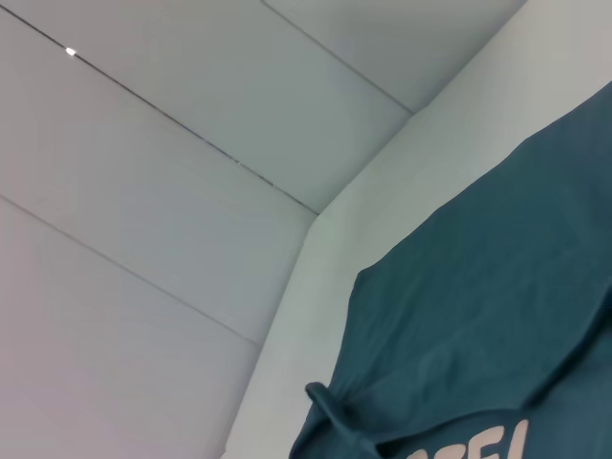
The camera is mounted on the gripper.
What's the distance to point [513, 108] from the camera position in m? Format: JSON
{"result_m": 0.724}
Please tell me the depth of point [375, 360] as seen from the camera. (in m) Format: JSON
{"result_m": 0.656}
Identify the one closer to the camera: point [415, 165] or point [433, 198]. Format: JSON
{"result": "point [433, 198]"}
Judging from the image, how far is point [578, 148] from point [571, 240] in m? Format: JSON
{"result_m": 0.116}
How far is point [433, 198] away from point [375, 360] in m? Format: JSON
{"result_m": 0.252}
